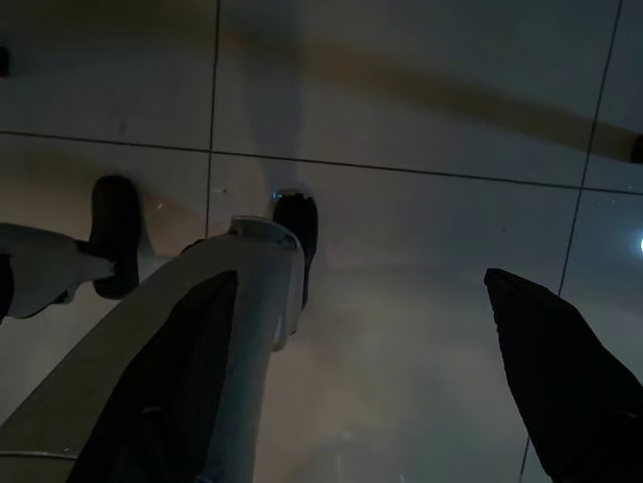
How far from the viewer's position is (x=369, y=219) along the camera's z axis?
23.65 inches

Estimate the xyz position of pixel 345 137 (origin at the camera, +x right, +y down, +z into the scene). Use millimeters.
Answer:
(34, -145, 586)

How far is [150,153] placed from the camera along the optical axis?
60.1cm

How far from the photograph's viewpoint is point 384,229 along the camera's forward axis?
601 mm

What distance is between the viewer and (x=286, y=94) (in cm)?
58.5

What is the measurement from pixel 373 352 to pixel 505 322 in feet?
1.809

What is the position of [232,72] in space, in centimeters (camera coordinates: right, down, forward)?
(-12.9, -23.9, 58.7)

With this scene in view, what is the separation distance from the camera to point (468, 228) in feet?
1.957

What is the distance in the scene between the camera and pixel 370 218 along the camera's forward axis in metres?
0.600

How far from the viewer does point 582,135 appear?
0.585 meters

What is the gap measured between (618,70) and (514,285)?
0.655 meters

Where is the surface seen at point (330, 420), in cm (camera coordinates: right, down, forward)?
(1.4, 29.3, 65.0)

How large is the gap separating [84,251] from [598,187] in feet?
2.362

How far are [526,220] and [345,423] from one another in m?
0.423

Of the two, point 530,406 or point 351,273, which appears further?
point 351,273

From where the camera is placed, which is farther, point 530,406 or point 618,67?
point 618,67

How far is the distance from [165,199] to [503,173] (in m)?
0.504

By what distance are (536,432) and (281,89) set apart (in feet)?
1.873

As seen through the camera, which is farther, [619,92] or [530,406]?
[619,92]

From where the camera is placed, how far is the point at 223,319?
0.100m

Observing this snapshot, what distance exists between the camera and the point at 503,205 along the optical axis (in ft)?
1.954
